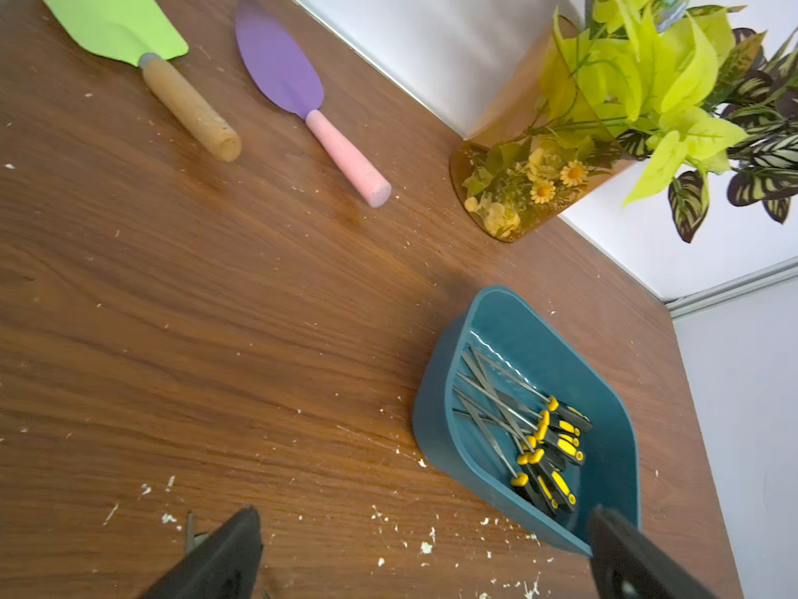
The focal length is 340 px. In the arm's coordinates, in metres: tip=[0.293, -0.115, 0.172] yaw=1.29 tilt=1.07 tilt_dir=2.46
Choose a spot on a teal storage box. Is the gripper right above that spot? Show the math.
Teal storage box: at (501, 325)
Spot straight below the gripper: (272, 512)
Gap right in the picture ≈ 0.188 m
Gap up in the picture ≈ 0.160 m
Picture right, in the arm's axes = (cos(yaw), sin(yaw)) = (cos(1.29), sin(1.29)) = (0.277, 0.961)
Picture up, in the arm's axes = (-sin(yaw), cos(yaw)) = (-0.961, 0.277)
Move = gap right × picture right + gap up × picture up = 0.188 × (0.277, 0.961) + 0.160 × (-0.961, 0.277) = (-0.102, 0.225) m
Goal = tip + move = (0.293, -0.115) + (-0.102, 0.225) = (0.191, 0.110) m
Distance to move = √((-0.102)² + 0.225²) = 0.247 m
Lined up (within 0.02 m)? 0.247 ≥ 0.02, so no
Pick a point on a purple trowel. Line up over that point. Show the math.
Purple trowel: at (282, 71)
Spot straight below the gripper: (272, 512)
Gap right in the picture ≈ -0.063 m (as if seen from straight overhead; perspective puts the point's pixel right of the landing spot)
Gap up in the picture ≈ 0.349 m
Picture right, in the arm's axes = (cos(yaw), sin(yaw)) = (cos(1.29), sin(1.29)) = (0.277, 0.961)
Picture up, in the arm's axes = (-sin(yaw), cos(yaw)) = (-0.961, 0.277)
Move = gap right × picture right + gap up × picture up = -0.063 × (0.277, 0.961) + 0.349 × (-0.961, 0.277) = (-0.353, 0.036) m
Goal = tip + move = (0.293, -0.115) + (-0.353, 0.036) = (-0.060, -0.079) m
Distance to move = √((-0.353)² + 0.036²) = 0.355 m
Lined up to begin with (within 0.02 m)? 0.355 ≥ 0.02, so no
